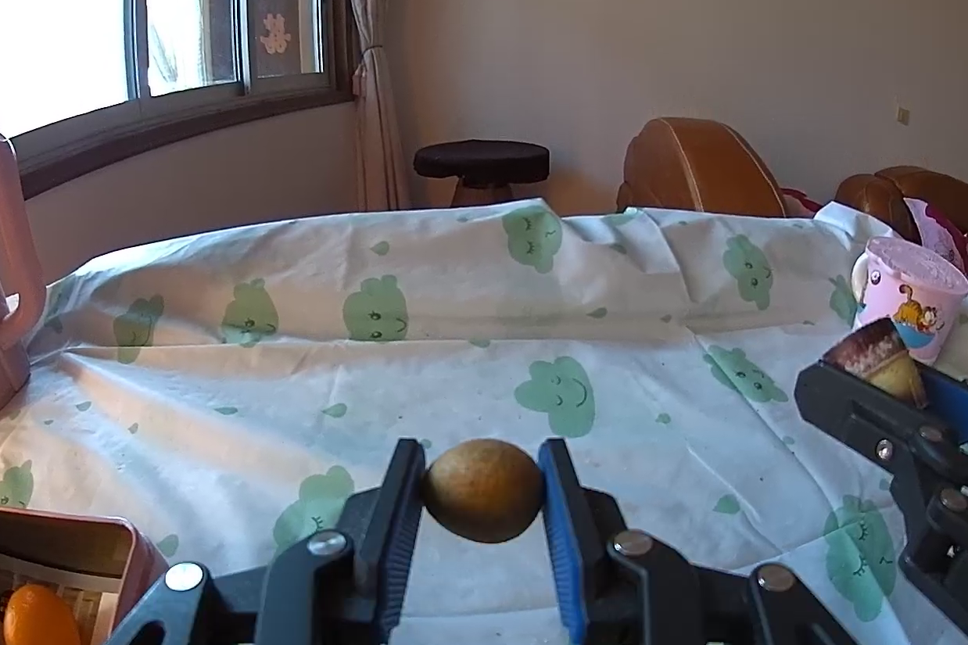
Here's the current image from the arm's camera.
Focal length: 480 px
To fit around the small round brown fruit at (483, 490), the fingers should spread 0.026m.
